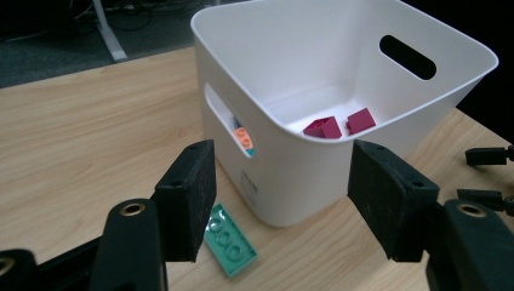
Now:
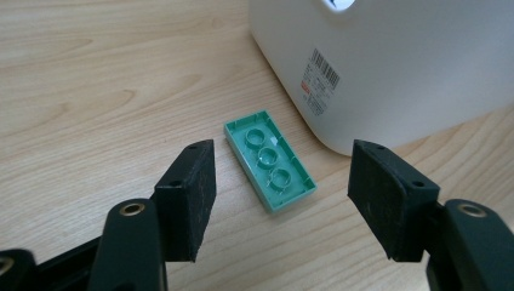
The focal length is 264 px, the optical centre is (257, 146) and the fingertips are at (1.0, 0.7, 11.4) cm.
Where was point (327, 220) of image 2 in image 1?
[270, 274]
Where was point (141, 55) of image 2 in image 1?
[129, 170]
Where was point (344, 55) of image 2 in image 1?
[257, 178]
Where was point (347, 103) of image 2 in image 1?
[265, 202]
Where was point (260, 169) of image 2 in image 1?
[219, 247]
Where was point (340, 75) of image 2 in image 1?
[258, 187]
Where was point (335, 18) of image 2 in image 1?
[248, 159]
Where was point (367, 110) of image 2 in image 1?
[278, 205]
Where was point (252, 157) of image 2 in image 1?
[213, 239]
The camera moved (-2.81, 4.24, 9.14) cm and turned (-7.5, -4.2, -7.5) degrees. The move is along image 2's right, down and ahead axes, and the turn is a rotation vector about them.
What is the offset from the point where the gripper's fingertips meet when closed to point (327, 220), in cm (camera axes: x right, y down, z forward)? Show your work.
Same point in image 1: (270, 274)
Lens distortion: small
Corrected for the turn = (270, 274) rotated by (7.5, 4.2, 7.5) degrees = (274, 236)
Parallax in x = 274 - 327 = -53 px
Pixels from centre = 274 - 257 = 17 px
Depth = (focal length * move right - pixels from centre * move ahead) / parallax = (264 * (-2.81) - 17 * 9.14) / (-53) = (-741.84 - 155.38) / (-53) = -897.22 / (-53) = 16.9 cm
Right of the camera = (x - centre x) * depth / focal length = (327 - 257) * 16.9 / 264 = 4.5 cm
Down from the camera = (y - centre y) * depth / focal length = (220 - 146) * 16.9 / 264 = 4.7 cm
From the fingertips = (right, down, depth) - fingertips = (4.5, 4.7, 16.9) - (1.0, 0.7, 11.4) = (3.5, 4.0, 5.5) cm
Would the fingertips close on that exact spot? no
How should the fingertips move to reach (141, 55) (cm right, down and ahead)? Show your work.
Same point in image 1: (129, 170)
Lens distortion: small
Corrected for the turn = (129, 170) rotated by (7.5, 4.2, 7.5) degrees = (152, 120)
Parallax in y = 120 - 55 = 65 px
Pixels from centre = 120 - 146 = -26 px
Depth = (focal length * move down - pixels from centre * move ahead) / parallax = (264 * 4.24 - (-26) * 9.14) / 65 = (1119.36 - (-237.64)) / 65 = 1357 / 65 = 20.9 cm
Right of the camera ~ -9.3 cm
Down from the camera ~ -7.3 cm
From the fingertips = (right, down, depth) - fingertips = (-9.3, -7.3, 20.9) - (1.0, 0.7, 11.4) = (-10.3, -8.0, 9.5) cm
Would the fingertips close on that exact spot? no
